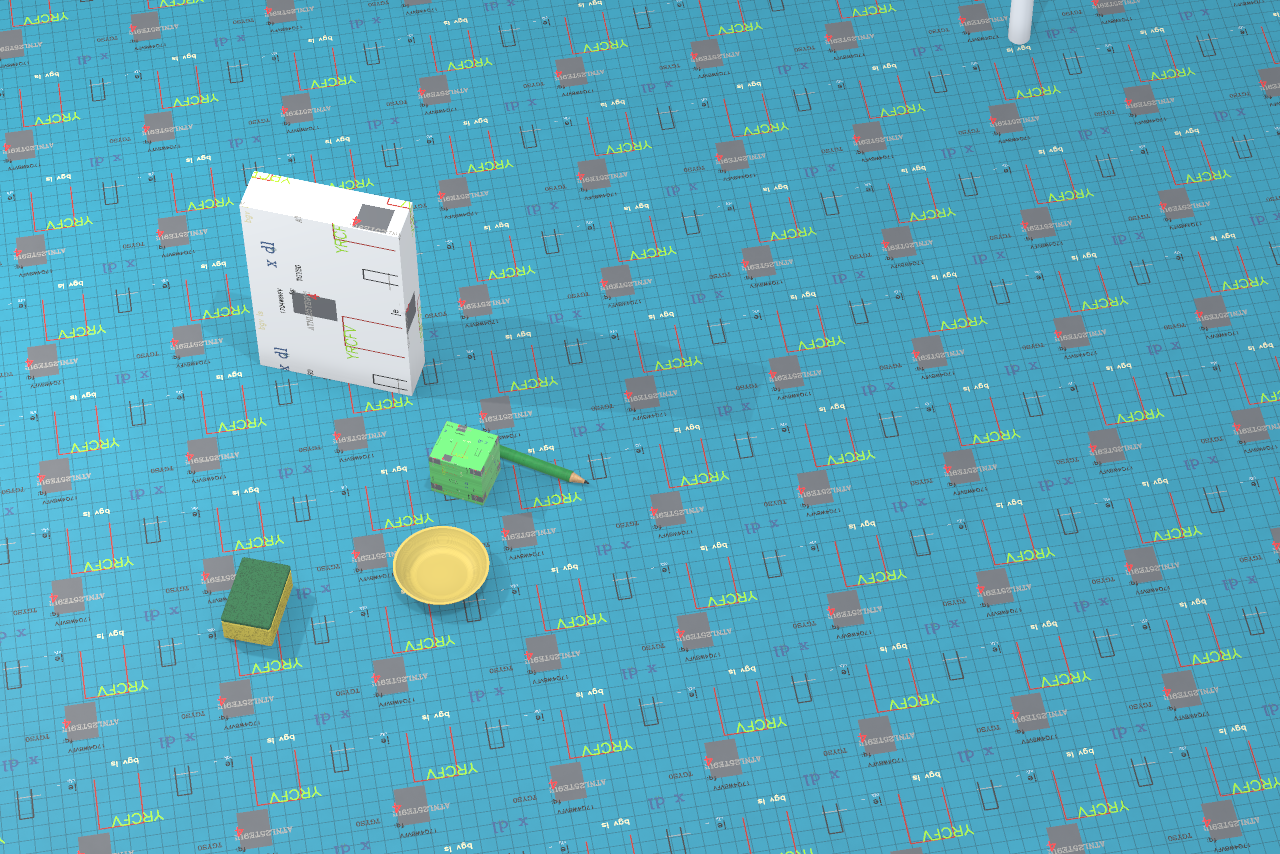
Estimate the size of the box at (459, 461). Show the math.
Real size ≈ 8.5 cm
Opposite edges: (430, 453), (498, 472)
Size in pixels = √((498 − 430)² + (472 − 453)²) = 71 px
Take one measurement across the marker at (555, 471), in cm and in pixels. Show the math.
Real size ≈ 11.2 cm
Opposite edges: (500, 451), (588, 483)
Size in pixels = √((588 − 500)² + (483 − 451)²) = 94 px
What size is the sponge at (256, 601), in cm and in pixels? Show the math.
Real size ≈ 9.6 cm
Opposite edges: (243, 640), (270, 562)
Size in pixels = √((270 − 243)² + (640 − 562)²) = 83 px
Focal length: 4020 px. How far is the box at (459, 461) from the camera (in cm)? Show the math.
Distance = focal length × real size ÷ size in pixels = 4020 × 8.5 ÷ 71 = 481.3 cm
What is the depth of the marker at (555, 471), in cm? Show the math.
Distance = focal length × real size ÷ size in pixels = 4020 × 11.2 ÷ 94 = 479.0 cm
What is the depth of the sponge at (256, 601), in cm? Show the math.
Distance = focal length × real size ÷ size in pixels = 4020 × 9.6 ÷ 83 = 465.0 cm
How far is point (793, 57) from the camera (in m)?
5.096
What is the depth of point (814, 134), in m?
5.016
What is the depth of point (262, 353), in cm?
477.9
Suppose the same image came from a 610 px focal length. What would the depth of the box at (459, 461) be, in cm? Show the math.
Distance = focal length × real size ÷ size in pixels = 610 × 8.5 ÷ 71 = 73.0 cm
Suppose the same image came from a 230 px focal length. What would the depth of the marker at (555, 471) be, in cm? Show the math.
Distance = focal length × real size ÷ size in pixels = 230 × 11.2 ÷ 94 = 27.4 cm
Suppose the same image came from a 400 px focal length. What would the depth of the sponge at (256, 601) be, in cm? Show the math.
Distance = focal length × real size ÷ size in pixels = 400 × 9.6 ÷ 83 = 46.3 cm
